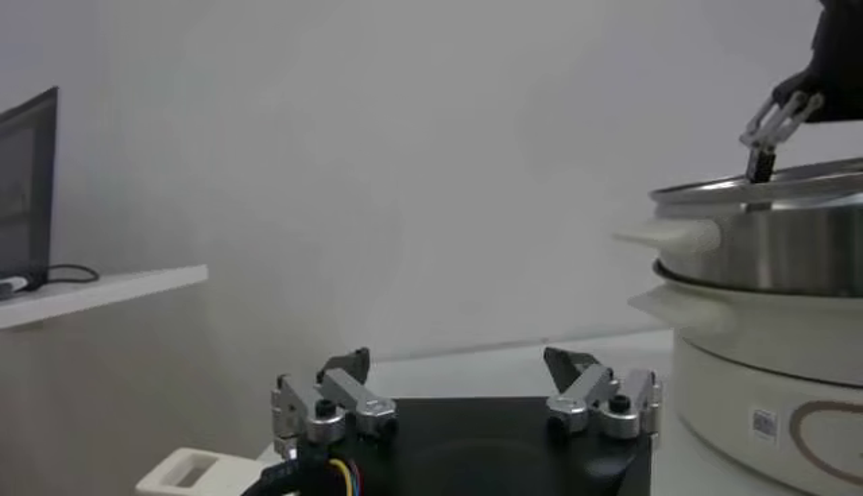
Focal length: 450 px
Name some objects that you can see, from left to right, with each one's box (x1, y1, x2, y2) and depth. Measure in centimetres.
1. white wall shelf: [0, 266, 208, 329]; 36.1 cm
2. black monitor: [0, 88, 58, 290]; 56.4 cm
3. white plastic handle: [612, 218, 721, 255]; 31.6 cm
4. stainless steel steamer pot: [616, 158, 863, 297]; 26.5 cm
5. white electric cooker: [618, 160, 863, 496]; 28.2 cm
6. white plastic handle: [628, 286, 735, 333]; 32.5 cm

